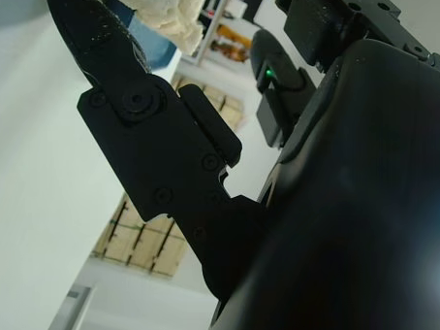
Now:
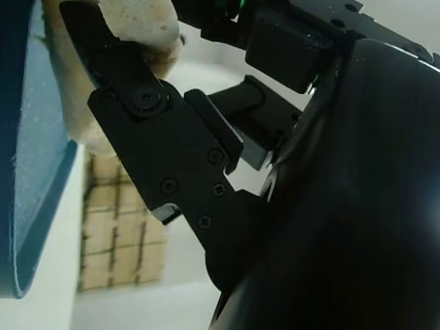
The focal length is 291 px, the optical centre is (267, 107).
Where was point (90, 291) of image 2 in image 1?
[109, 260]
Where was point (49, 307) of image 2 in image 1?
[97, 188]
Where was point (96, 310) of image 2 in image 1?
[108, 280]
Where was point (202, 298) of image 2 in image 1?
[203, 313]
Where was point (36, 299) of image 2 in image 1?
[96, 156]
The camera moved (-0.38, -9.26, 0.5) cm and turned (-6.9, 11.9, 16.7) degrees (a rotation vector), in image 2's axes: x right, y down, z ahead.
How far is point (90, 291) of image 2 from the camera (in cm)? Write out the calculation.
In image 1: (109, 260)
Lens distortion: small
With the camera's turn undone = (109, 260) rotated by (6.9, -11.9, -16.7) degrees = (87, 283)
Disparity in y = 283 - 291 = -8 px, too small to triangulate
Depth ~ 279.9 cm
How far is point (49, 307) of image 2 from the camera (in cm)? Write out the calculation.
In image 1: (97, 188)
Lens distortion: too large to triangulate
Depth ~ 30.2 cm
